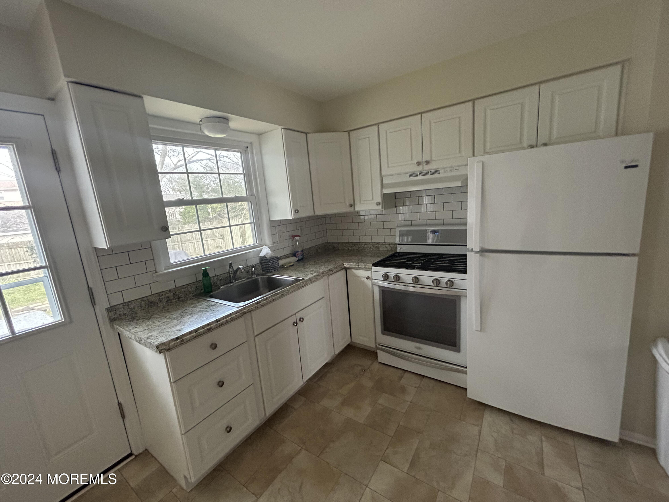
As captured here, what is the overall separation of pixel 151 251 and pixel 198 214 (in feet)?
1.48

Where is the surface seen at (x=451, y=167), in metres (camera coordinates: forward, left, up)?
(2.07, -0.90, 0.64)

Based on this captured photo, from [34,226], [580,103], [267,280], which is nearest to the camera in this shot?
[34,226]

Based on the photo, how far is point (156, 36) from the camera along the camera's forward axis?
1463 mm

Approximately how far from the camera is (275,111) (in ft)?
7.08

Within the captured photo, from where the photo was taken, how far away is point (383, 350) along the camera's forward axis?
7.84ft

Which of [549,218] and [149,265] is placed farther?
[149,265]

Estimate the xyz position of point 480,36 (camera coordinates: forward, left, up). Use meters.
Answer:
(1.69, -0.91, 1.35)

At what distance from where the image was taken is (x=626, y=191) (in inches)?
49.9

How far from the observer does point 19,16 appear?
1198 mm

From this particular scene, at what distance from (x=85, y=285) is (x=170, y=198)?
2.33ft

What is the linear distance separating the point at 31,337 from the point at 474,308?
7.83ft

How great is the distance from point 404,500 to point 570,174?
182 centimetres

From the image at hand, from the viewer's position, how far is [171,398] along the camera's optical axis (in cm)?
133

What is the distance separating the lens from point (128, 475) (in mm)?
1557

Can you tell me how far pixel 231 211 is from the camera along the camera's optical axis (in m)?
2.29

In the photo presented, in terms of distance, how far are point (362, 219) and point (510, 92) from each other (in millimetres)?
1577

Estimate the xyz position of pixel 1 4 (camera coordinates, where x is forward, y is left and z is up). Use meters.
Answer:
(1.13, 1.39, 1.03)

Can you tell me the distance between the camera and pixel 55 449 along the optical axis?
54.7 inches

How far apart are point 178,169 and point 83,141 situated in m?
0.67

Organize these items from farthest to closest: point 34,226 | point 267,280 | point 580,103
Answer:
1. point 267,280
2. point 580,103
3. point 34,226

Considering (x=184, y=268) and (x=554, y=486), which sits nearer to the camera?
(x=554, y=486)
